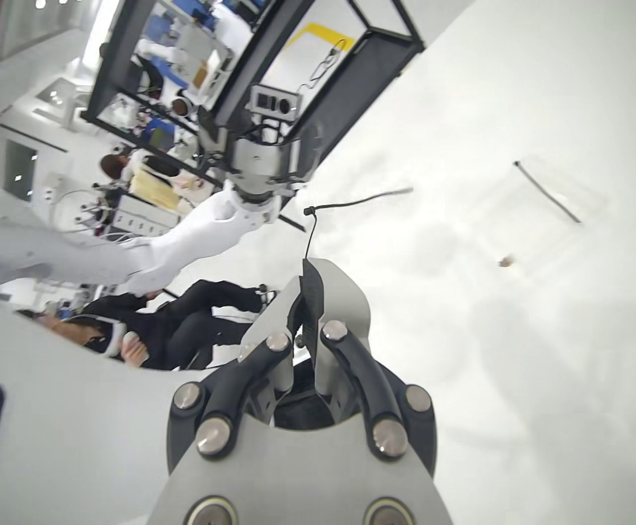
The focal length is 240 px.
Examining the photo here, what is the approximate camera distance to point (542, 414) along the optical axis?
21.0 cm

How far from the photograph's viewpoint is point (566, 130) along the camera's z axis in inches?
10.08

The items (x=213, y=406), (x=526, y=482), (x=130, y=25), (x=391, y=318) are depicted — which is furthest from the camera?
(x=130, y=25)

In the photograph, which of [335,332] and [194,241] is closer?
[335,332]

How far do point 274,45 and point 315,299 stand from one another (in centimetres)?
74.1

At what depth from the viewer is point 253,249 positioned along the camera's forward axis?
1712 mm

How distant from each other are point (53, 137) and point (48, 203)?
2.851 ft

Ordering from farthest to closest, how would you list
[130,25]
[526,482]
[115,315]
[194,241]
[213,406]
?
[115,315], [130,25], [194,241], [526,482], [213,406]

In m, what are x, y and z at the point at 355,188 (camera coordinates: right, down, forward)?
(0.083, -0.127, 0.477)

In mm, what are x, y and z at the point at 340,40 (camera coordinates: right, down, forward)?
(199, -1547, 1681)

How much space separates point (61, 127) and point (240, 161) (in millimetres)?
4451

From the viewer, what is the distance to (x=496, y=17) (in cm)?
35.5

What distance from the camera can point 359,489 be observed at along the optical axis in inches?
1.93

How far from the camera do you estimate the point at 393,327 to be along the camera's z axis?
0.346m

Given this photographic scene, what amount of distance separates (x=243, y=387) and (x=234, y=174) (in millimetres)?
293

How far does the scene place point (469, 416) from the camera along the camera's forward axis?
0.829ft

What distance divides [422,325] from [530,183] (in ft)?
0.718

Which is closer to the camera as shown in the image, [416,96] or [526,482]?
[526,482]

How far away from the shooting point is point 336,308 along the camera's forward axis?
0.088m

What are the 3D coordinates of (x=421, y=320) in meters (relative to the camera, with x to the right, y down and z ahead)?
(0.146, 0.093, 0.321)

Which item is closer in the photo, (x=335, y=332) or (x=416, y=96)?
(x=335, y=332)

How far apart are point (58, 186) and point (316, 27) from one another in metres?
3.801

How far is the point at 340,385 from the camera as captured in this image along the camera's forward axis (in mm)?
75
